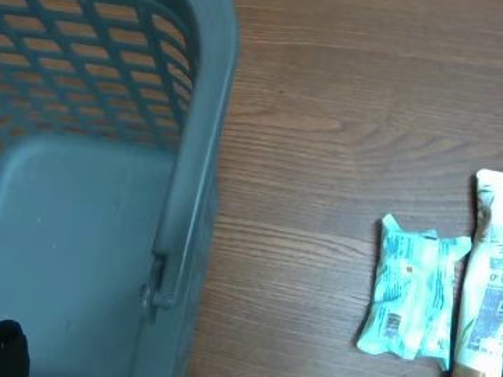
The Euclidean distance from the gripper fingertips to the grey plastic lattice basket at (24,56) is 31 centimetres.
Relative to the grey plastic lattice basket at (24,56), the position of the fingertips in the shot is lower.
